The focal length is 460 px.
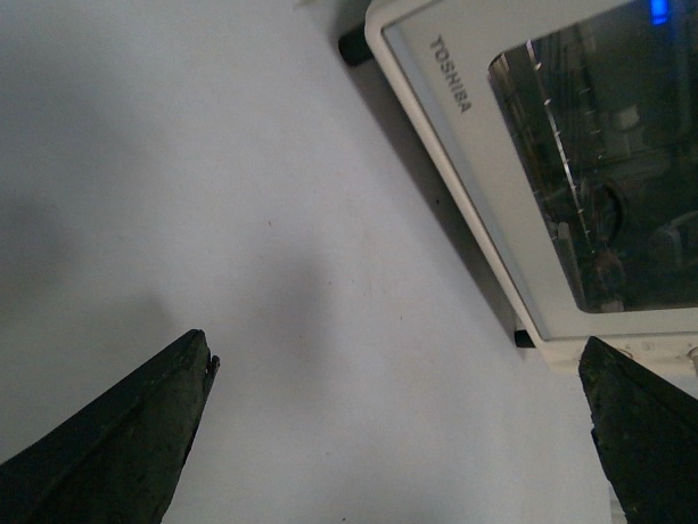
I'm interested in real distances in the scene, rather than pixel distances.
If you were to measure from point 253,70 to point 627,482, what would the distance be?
17.6 centimetres

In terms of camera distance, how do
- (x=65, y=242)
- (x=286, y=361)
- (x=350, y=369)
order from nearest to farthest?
(x=65, y=242)
(x=286, y=361)
(x=350, y=369)

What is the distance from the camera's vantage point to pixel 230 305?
0.148 meters

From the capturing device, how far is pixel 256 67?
0.182 metres

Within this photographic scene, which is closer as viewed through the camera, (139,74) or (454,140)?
(139,74)

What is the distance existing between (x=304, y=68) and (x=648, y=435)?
193mm

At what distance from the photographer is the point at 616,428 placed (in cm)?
8.6

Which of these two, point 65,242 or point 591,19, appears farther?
point 591,19

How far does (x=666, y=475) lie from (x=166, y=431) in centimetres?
8.6

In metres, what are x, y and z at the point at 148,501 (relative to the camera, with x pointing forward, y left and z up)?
(0.077, 0.034, -0.041)

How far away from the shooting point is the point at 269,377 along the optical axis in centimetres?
15.9

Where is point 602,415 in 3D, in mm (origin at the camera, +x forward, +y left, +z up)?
(90, -51, -31)

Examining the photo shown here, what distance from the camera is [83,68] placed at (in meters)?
0.121

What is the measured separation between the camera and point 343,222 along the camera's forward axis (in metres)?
0.212

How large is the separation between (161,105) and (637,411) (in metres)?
0.145

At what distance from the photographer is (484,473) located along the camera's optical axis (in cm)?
30.6

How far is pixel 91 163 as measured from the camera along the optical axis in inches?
4.66

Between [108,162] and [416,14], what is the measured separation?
0.484 ft

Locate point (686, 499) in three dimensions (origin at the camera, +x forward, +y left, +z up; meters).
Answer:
(0.071, -0.053, -0.037)

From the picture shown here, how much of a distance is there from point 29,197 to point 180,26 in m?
0.081

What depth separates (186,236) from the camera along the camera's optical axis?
0.139 metres

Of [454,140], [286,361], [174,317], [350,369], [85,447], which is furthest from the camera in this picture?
[454,140]

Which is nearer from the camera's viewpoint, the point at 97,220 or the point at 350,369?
the point at 97,220
